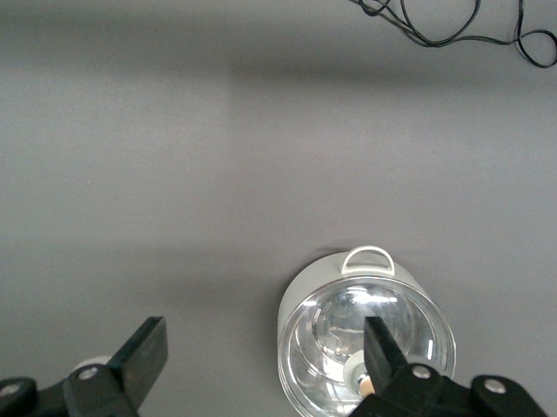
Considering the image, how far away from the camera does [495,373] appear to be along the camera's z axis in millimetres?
595

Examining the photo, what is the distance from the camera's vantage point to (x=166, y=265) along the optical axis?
0.583 m

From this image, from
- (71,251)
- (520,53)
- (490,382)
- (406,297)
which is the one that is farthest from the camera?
(71,251)

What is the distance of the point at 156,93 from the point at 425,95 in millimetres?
434

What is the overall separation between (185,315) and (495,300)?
54.1cm

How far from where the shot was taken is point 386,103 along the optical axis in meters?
0.538

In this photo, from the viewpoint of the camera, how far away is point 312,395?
481 mm

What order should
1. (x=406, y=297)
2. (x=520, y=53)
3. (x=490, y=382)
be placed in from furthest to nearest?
(x=520, y=53), (x=406, y=297), (x=490, y=382)

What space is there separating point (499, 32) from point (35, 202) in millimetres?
810

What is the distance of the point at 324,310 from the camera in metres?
0.557

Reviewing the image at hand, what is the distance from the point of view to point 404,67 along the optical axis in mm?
531

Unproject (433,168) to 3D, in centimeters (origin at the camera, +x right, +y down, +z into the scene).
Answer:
(25.1, -6.8, 55.0)

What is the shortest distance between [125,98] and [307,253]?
0.395m

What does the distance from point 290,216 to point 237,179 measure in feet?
0.355

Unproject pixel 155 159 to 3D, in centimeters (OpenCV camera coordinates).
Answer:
(-20.9, -8.4, 55.9)

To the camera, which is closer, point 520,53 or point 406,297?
point 406,297

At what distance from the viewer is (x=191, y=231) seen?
0.574 metres

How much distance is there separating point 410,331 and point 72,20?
2.407 feet

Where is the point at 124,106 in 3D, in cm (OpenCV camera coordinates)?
(-25.6, -17.0, 54.9)

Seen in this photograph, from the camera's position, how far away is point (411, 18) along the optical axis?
521mm

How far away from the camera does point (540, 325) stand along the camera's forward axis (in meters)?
0.581

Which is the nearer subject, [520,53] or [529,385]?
[520,53]

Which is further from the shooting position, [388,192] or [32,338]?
[32,338]
